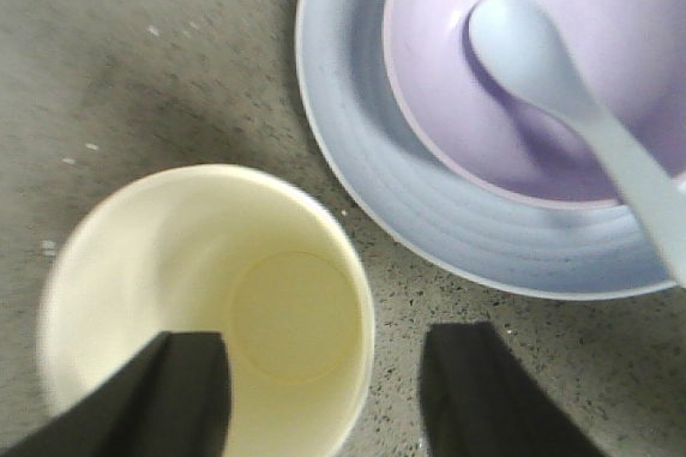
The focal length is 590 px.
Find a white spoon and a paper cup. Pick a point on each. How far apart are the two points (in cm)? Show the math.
White spoon: pixel (575, 85), depth ~ 24.4 cm
Paper cup: pixel (168, 265), depth ~ 20.4 cm
Gap in the image plane ~ 17.0 cm
Depth gap = 24.4 - 20.4 = 4.0 cm
Distance = sqrt(gap in the image plane**2 + depth gap**2) = sqrt(17.0**2 + 4.0**2) = 17.5 cm
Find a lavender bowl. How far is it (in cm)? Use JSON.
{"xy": [456, 97], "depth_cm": 26.4}
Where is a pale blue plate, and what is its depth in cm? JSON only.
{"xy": [360, 157], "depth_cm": 26.6}
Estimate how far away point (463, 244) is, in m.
0.253
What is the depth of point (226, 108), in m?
0.297
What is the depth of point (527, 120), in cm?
26.1
